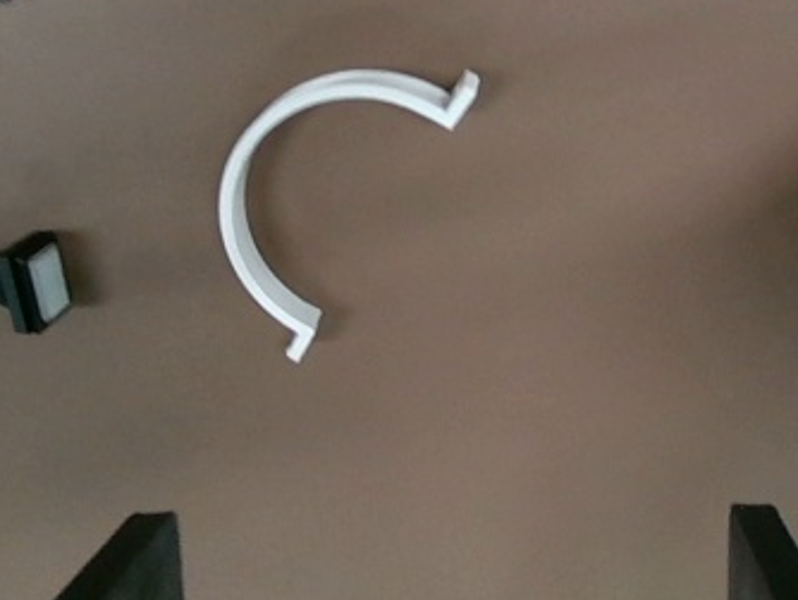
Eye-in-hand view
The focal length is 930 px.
1. What is the lateral distance, with direction, from the gripper tips to the curved white strip? Answer in centimeters. Leave out the unit. Use signs: + is left.
6.0
2. How far away does the curved white strip sit from the point where this was shot? Answer in centimeters. Leave out the unit.
48.9
